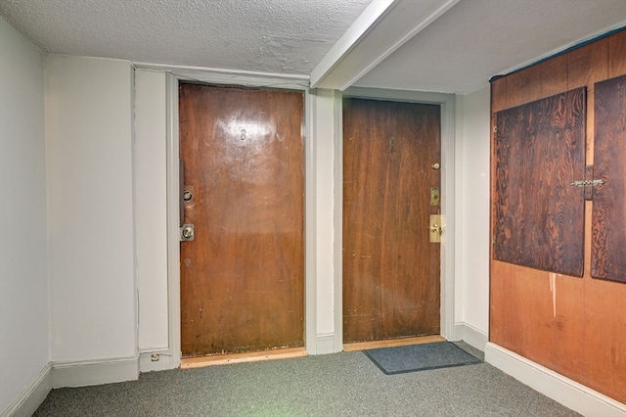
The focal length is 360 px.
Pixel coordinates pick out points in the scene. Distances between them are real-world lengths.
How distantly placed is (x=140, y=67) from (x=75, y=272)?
146 centimetres

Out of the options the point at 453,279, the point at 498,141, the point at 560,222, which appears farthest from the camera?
the point at 453,279

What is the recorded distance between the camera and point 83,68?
7.89ft

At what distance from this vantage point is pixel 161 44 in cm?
220

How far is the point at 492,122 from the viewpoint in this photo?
109 inches

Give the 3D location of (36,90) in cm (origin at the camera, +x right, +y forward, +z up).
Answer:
(-170, 225, 73)

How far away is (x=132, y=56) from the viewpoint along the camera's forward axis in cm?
238

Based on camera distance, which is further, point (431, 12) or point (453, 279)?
point (453, 279)

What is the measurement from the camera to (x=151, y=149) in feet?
8.42

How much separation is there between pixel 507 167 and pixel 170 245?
2489mm

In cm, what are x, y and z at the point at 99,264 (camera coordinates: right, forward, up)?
(-144, 246, -38)

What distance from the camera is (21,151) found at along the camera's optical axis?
2.05 m

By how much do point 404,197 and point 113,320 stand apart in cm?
242

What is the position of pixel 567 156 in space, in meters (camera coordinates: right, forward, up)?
(1.52, 2.18, 0.31)

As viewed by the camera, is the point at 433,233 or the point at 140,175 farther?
the point at 433,233

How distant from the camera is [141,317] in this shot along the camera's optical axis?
2592 mm

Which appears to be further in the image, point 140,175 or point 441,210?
point 441,210

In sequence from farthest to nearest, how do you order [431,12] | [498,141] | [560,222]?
[498,141], [560,222], [431,12]

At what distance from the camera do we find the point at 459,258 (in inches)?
126

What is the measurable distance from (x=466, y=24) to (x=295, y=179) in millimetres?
1571

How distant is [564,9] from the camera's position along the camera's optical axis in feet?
5.69

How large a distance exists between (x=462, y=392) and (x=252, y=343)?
155 cm

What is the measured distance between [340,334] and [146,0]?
2.56 metres
